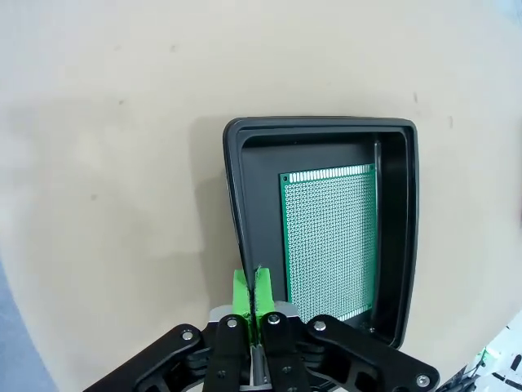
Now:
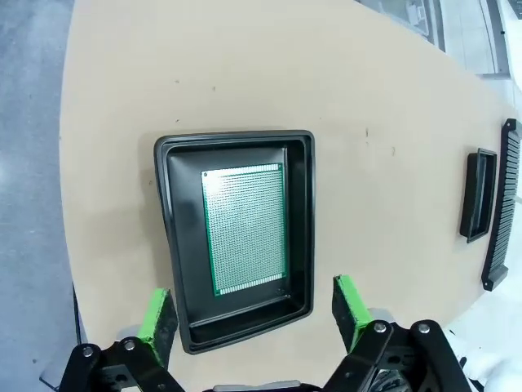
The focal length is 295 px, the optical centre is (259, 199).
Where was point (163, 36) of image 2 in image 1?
out of view
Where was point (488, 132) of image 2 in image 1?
out of view
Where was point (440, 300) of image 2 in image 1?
[502, 301]
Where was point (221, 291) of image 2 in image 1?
hidden
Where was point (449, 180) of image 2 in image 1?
[513, 158]
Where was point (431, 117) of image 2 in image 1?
[489, 77]
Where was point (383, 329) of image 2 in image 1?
on the gripper
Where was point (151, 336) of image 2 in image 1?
on the gripper
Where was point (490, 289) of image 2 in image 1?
out of view
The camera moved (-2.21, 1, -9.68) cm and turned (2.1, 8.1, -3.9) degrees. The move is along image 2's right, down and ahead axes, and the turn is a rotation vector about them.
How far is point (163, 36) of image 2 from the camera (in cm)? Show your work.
Match in image 1: out of view, so can't triangulate
Depth by eye ≈ 20.5 cm
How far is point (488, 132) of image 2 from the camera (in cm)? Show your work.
Match in image 1: out of view, so can't triangulate
Depth by eye ≈ 52.5 cm
